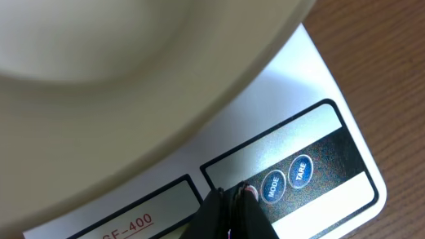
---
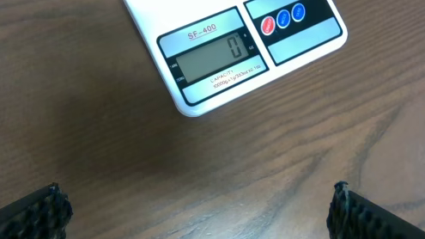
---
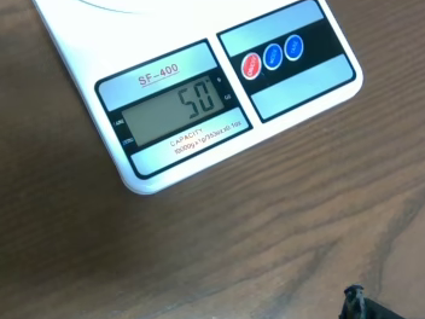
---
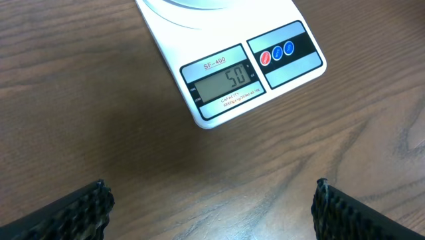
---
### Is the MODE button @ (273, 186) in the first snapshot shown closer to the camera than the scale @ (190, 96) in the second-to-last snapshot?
Yes

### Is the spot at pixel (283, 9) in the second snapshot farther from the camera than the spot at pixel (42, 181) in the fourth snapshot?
Yes

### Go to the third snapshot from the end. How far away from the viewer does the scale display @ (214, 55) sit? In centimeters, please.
20.0

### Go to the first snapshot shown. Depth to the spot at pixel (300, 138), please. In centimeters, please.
11.6

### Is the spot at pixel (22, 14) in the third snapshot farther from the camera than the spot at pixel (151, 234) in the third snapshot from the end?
Yes

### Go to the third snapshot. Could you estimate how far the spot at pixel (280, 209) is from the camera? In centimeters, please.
21.7

